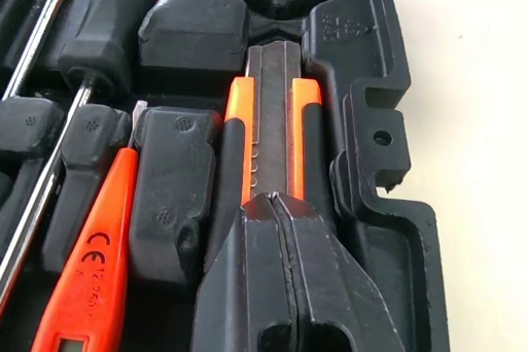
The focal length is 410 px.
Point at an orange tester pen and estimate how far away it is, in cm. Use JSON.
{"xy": [91, 278], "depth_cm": 8.6}
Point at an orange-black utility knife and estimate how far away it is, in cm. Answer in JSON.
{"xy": [269, 113], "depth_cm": 11.2}
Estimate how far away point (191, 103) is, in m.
0.127
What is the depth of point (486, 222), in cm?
12.2
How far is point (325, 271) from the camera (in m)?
0.065
